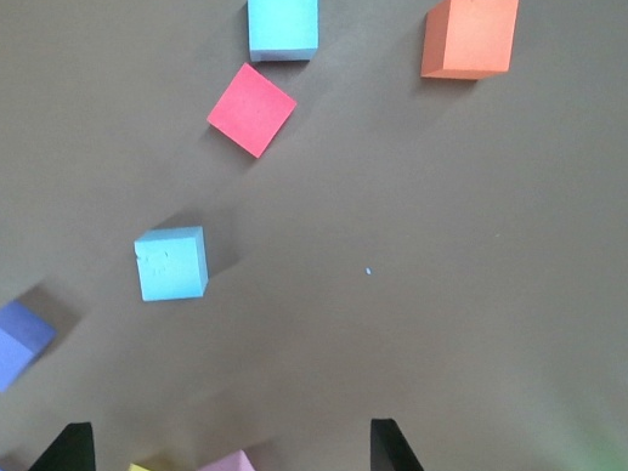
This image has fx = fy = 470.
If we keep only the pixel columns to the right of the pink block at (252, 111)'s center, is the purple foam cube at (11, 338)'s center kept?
No.
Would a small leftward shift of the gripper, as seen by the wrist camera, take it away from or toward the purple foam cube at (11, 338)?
Toward.
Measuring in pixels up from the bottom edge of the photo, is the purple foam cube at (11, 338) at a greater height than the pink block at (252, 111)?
No.
